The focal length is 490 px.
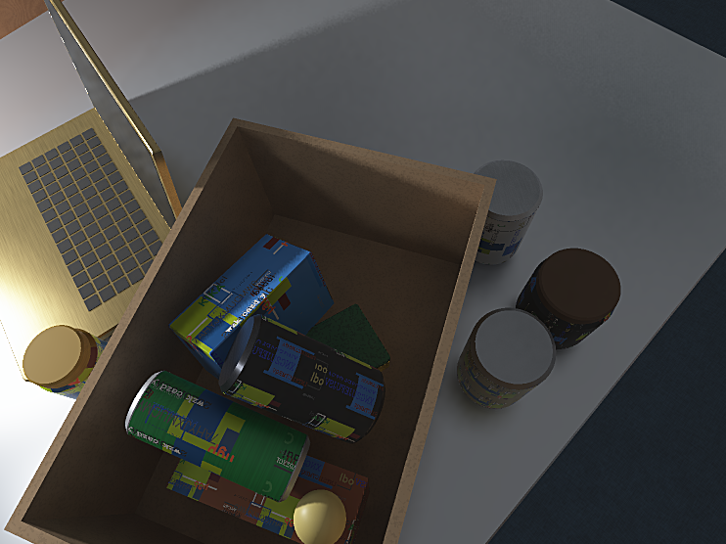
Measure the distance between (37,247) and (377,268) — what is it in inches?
17.02

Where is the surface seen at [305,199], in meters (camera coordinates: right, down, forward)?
(-0.066, -0.084, 0.565)

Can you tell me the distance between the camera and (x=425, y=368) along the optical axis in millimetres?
538

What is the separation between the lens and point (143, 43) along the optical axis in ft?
2.555

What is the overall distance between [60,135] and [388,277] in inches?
20.32

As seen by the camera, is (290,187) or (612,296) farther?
(290,187)

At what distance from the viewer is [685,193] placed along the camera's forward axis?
611 mm

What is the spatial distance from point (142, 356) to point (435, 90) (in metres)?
0.523

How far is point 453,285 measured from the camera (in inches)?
22.68

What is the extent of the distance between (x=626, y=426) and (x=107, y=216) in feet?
3.631

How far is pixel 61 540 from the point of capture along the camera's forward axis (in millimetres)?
337

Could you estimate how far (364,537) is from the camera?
0.475 metres

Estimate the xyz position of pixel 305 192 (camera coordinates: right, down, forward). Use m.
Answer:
(-0.064, -0.089, 0.551)

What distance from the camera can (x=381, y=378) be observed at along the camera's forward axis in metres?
0.410

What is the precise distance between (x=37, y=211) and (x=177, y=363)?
331 millimetres

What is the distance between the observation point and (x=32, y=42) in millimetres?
796

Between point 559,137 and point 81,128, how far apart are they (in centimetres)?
66.4

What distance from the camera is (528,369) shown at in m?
0.426

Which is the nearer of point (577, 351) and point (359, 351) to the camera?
point (359, 351)

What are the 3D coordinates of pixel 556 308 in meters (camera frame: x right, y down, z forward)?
(0.180, 0.034, 0.463)
